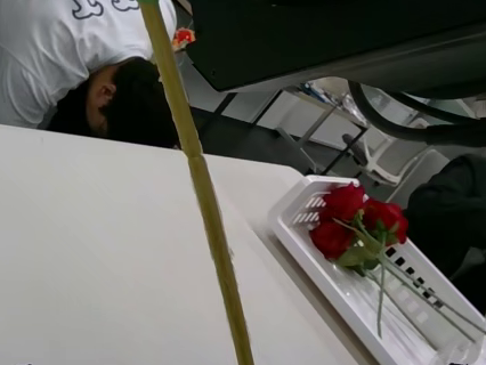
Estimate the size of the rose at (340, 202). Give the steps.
Actual span ≈ 6.6 cm
Edges: (326, 203), (363, 201)
Apparent span = √((363 - 326)² + (203 - 201)²) = 37 px
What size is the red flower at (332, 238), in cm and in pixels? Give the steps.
Actual span ≈ 6.2 cm
Edges: (319, 225), (344, 250)
Apparent span = √((344 - 319)² + (250 - 225)²) = 35 px
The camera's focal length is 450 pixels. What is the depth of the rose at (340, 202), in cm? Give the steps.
Distance from the camera = focal length × actual span / apparent span = 450 × 6.6 / 37 = 80.3 cm
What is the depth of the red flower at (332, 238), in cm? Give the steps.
Distance from the camera = focal length × actual span / apparent span = 450 × 6.2 / 35 = 79.7 cm
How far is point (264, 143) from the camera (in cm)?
365.9
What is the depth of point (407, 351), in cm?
73.5
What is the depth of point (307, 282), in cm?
71.4
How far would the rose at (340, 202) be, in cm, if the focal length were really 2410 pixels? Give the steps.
Distance from the camera = focal length × actual span / apparent span = 2410 × 6.6 / 37 = 429.9 cm
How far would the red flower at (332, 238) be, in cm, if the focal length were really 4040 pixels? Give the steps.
Distance from the camera = focal length × actual span / apparent span = 4040 × 6.2 / 35 = 715.7 cm
